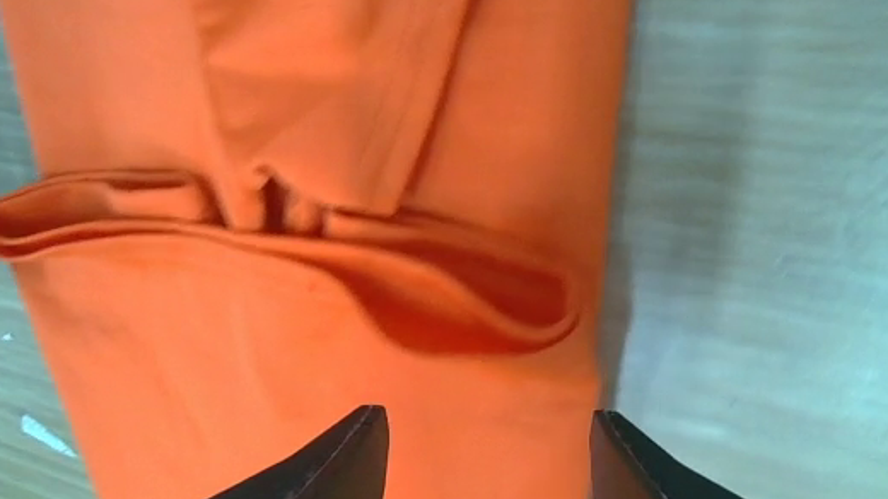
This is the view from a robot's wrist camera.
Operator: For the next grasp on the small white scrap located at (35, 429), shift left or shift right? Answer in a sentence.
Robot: To reach the small white scrap located at (35, 429), the hand has to go left.
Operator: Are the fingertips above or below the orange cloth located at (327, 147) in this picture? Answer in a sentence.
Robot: The fingertips appear below the orange cloth located at (327, 147) in the picture.
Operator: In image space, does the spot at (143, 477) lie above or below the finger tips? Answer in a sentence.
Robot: The spot at (143, 477) appears below the finger tips in the photo.
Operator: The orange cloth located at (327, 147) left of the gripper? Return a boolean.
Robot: True
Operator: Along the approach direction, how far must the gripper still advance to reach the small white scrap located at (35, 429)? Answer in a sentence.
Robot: The along-axis distance from the fingertips to the small white scrap located at (35, 429) works out to 9.7 cm.
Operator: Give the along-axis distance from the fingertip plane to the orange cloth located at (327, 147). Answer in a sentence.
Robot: Along the tool axis, the orange cloth located at (327, 147) sits beyond the tool tip by 8.1 cm.
